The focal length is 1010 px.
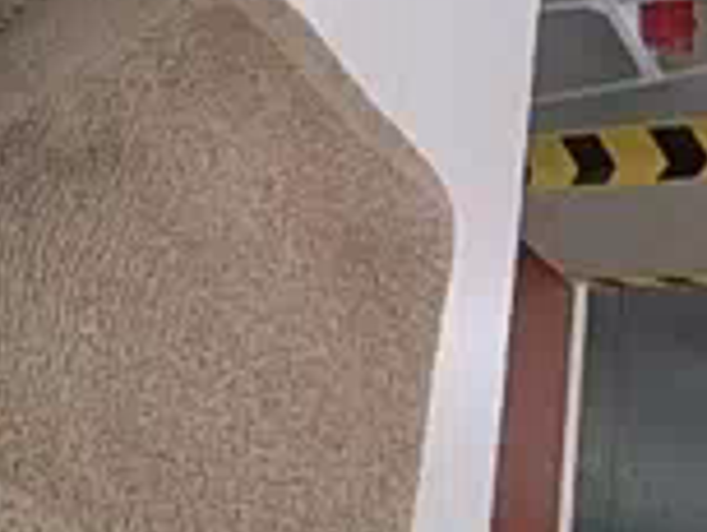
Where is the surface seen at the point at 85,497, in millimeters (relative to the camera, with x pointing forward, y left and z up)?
(239, 64, -54)

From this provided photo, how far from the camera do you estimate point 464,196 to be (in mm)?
442

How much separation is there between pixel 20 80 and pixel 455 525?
0.925 ft

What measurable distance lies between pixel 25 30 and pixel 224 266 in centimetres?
9.0

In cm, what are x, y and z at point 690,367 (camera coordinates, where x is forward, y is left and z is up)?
(426.7, -138.4, -41.0)

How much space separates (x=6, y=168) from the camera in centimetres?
22.6

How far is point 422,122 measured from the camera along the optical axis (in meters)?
0.411

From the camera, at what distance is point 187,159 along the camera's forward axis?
0.271 m

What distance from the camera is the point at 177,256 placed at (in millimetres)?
267

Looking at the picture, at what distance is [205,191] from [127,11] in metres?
0.062

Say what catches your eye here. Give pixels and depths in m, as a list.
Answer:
- towel [210,326]: 0.276 m

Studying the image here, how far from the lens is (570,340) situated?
10.054 feet

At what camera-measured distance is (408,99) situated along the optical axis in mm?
404

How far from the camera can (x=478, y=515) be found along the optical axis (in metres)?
0.446
